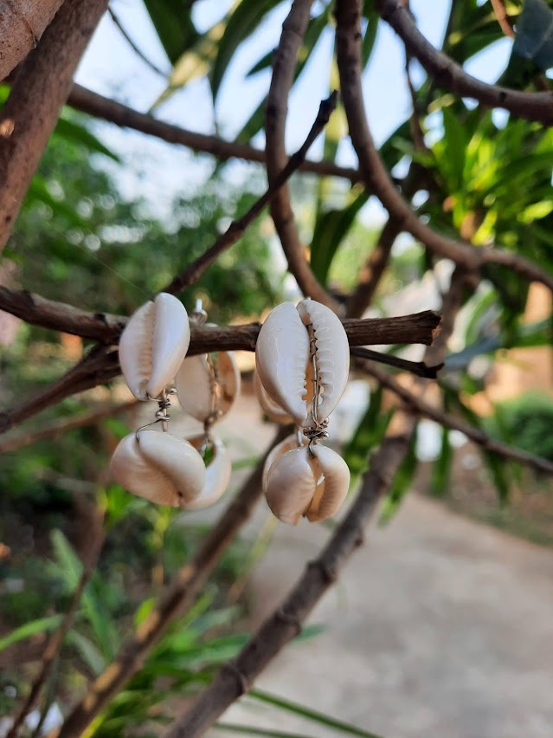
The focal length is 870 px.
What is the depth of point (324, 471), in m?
0.17
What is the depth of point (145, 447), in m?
0.18
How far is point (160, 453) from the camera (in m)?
0.18
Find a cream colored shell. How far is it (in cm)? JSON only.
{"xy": [296, 359], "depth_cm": 17.2}
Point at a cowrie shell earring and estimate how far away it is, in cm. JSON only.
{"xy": [309, 401], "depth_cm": 18.0}
